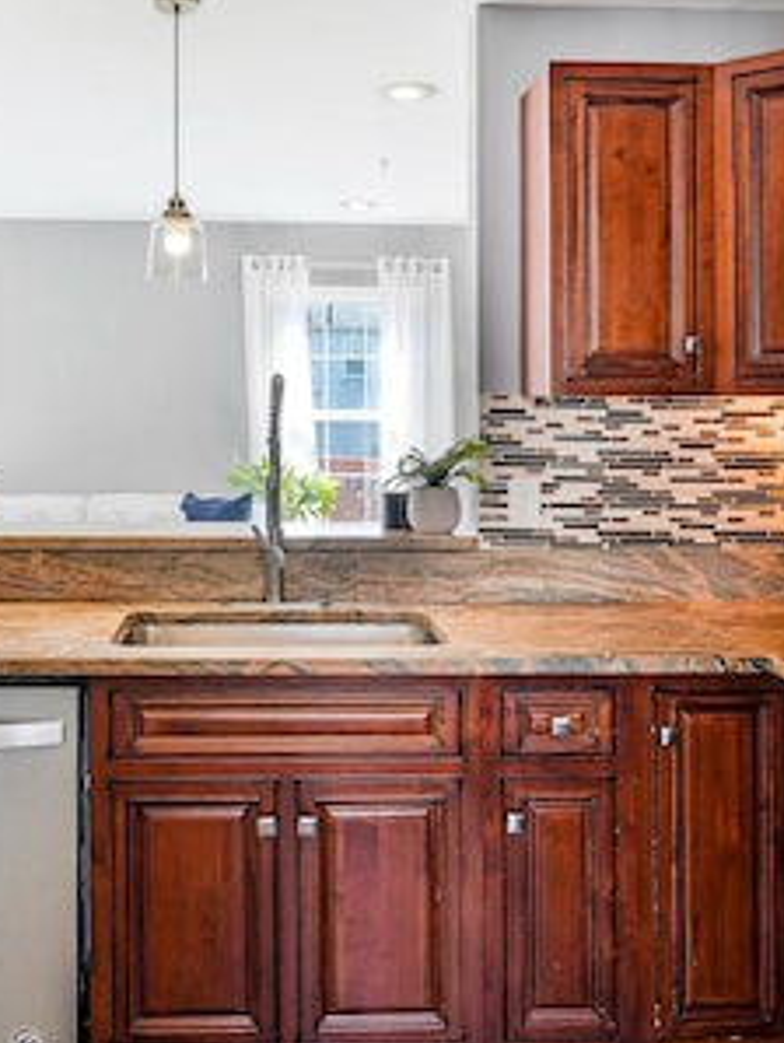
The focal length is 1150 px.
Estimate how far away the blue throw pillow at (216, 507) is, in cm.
605.9
